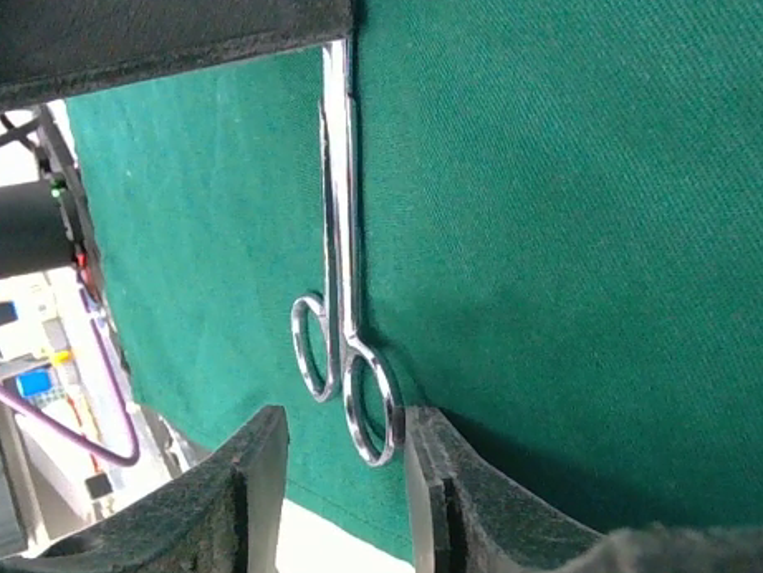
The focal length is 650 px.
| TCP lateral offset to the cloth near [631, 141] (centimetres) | 4.1 right |
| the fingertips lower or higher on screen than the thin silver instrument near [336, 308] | lower |
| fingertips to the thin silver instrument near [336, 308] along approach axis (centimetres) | 2.8 |
